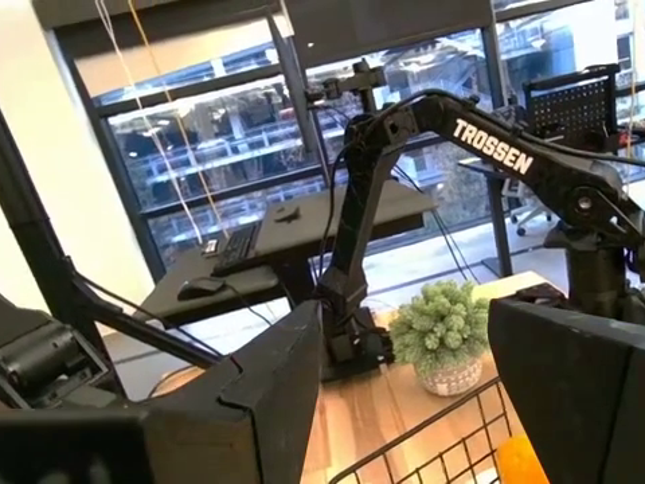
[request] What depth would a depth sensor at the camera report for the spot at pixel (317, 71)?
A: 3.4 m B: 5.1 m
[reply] A
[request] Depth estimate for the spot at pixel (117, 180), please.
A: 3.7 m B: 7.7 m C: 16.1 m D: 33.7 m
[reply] A
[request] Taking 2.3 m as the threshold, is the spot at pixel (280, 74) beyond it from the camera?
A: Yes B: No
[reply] A
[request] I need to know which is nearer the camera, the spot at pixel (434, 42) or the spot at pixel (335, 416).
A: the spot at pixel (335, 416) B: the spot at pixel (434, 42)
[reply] A
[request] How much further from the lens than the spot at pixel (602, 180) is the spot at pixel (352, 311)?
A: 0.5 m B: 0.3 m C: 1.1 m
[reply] B
